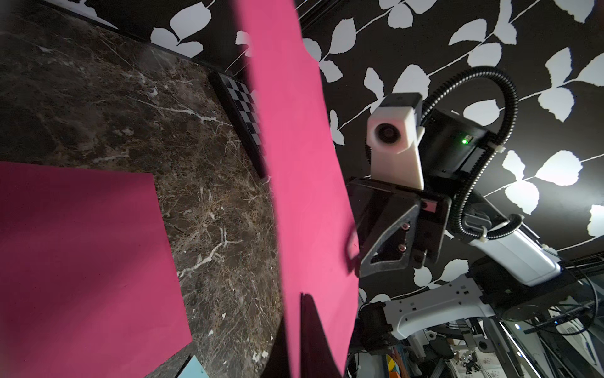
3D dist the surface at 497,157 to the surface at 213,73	85cm
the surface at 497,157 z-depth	64cm
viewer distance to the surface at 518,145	62cm
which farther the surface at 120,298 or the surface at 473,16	the surface at 473,16
